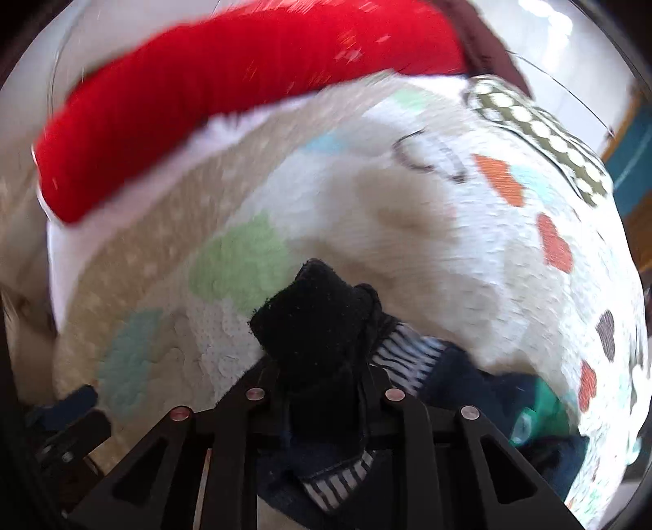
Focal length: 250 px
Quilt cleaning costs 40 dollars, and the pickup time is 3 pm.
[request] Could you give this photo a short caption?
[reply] Gripper over dark clothing on a patterned quilt
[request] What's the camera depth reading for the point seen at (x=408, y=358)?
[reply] Around 13.6 centimetres
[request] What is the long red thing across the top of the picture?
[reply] A rolled-up red fabric or cushion
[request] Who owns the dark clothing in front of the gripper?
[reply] I can't tell from the photo who owns it.
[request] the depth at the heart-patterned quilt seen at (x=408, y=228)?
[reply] Around 21.0 centimetres
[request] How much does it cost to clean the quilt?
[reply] 40 dollars
